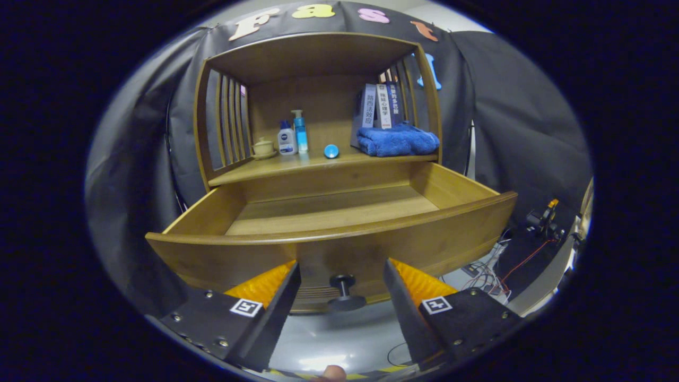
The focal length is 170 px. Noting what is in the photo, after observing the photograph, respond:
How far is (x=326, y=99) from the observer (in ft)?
1.90

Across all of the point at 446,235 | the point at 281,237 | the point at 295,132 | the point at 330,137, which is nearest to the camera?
the point at 281,237

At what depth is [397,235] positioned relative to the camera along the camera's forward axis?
138mm

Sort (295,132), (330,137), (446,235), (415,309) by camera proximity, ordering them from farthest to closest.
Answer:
(330,137), (295,132), (446,235), (415,309)

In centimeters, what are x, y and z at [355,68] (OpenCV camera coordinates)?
(4.7, -56.0, 47.6)

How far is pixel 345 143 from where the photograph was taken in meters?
0.67

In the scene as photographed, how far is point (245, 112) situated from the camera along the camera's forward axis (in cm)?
50.2

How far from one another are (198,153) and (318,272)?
0.35 metres

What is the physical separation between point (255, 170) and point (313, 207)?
0.567 feet

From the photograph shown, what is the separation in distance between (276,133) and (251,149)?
4.71 inches

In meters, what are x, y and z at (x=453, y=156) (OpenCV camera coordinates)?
(0.661, -0.282, 0.862)

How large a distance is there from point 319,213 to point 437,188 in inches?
10.96

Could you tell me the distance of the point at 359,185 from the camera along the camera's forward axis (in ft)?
1.60

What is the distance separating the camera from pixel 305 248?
13.1cm

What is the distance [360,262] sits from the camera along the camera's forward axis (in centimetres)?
14.6

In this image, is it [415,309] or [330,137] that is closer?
[415,309]

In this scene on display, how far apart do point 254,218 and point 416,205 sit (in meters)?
0.39

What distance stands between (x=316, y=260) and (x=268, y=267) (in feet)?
0.16

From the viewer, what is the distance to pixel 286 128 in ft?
1.72

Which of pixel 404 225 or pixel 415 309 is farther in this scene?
pixel 404 225

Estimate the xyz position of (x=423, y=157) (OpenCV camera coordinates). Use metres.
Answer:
(0.182, -0.106, 0.356)

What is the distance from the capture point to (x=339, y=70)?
0.49 meters

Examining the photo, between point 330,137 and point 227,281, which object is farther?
point 330,137
